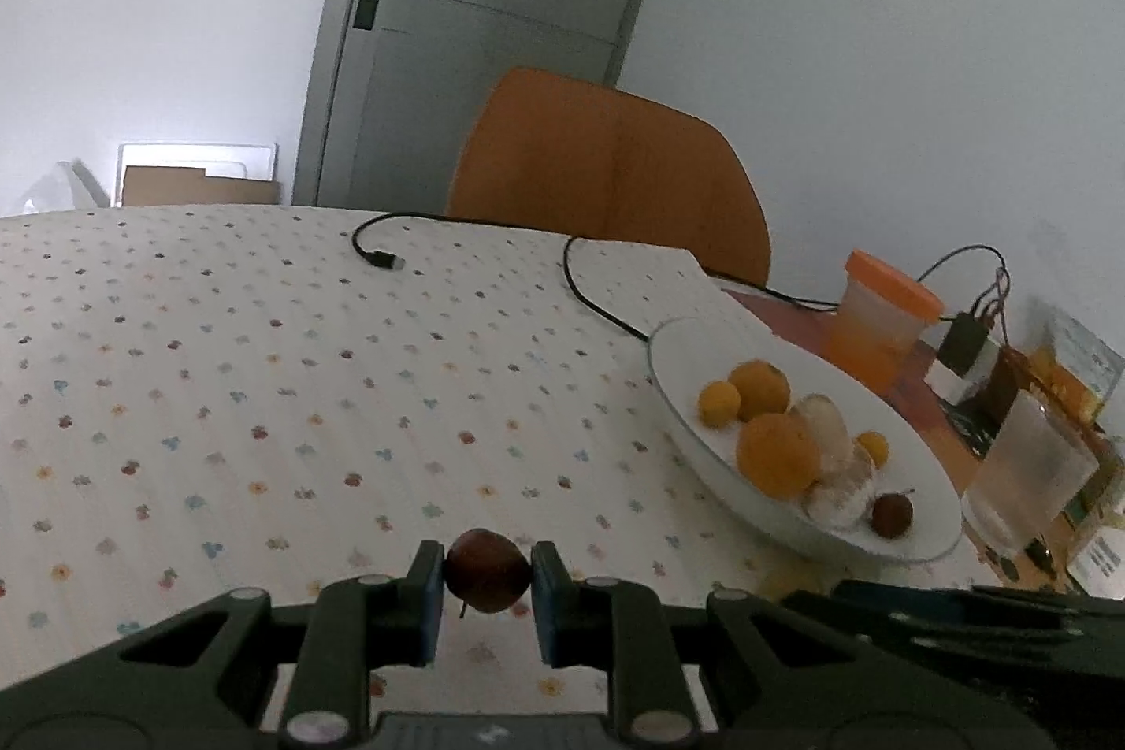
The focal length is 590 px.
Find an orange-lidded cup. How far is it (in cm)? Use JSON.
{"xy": [884, 315], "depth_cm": 41.9}
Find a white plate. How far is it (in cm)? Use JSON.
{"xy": [692, 350], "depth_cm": 33.4}
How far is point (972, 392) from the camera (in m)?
0.568
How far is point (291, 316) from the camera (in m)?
0.312
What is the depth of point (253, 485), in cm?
21.1
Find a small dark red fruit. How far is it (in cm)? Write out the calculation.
Pixel: (486, 567)
Opposite edges: (452, 545), (520, 596)
Size in the image = sqrt((520 - 452)^2 + (596 - 545)^2) = 85 px
Actual size ≈ 2.2 cm
Distance = focal length * actual size / size in the image = 590 * 2.2 / 85 = 15.3 cm
